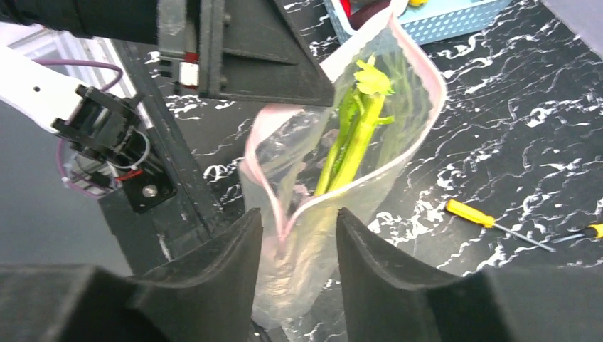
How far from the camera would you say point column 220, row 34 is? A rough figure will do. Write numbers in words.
Fourteen centimetres
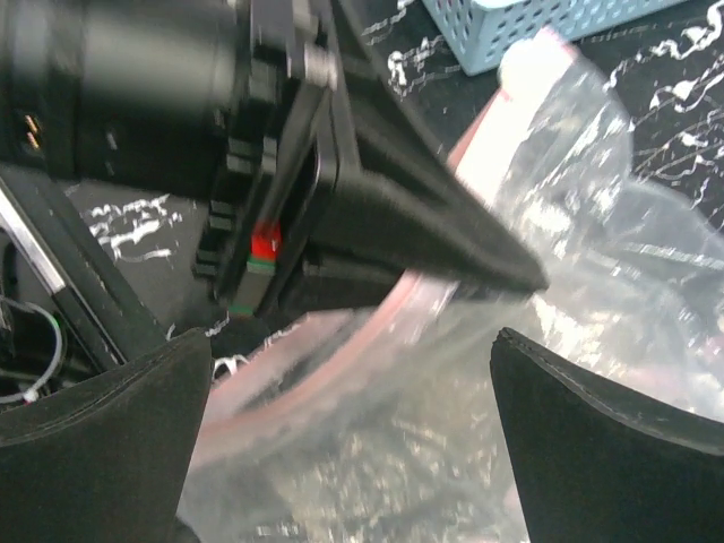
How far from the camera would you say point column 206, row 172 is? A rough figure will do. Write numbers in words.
Thirteen centimetres
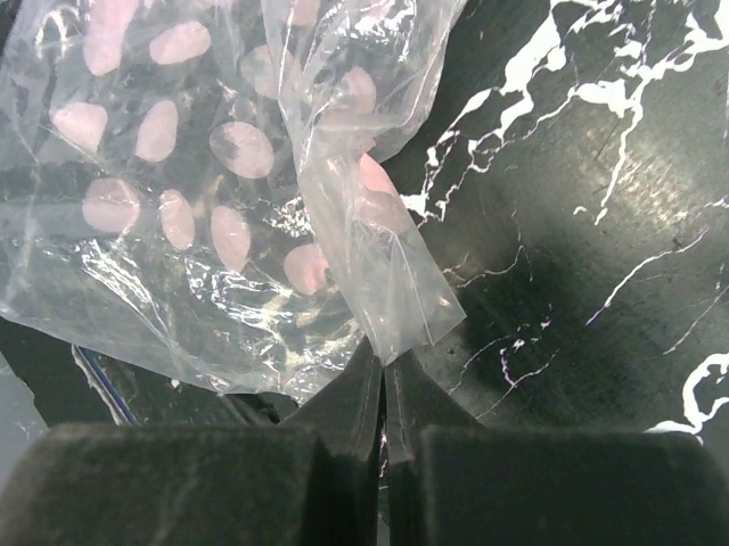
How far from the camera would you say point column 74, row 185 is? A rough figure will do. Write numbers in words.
Twenty-six centimetres
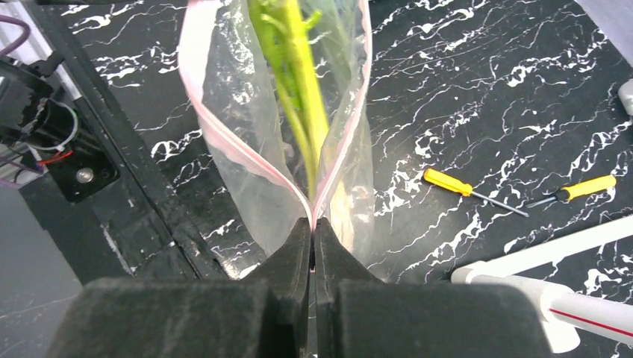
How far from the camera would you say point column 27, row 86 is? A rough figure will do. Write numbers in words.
Thirty-two centimetres
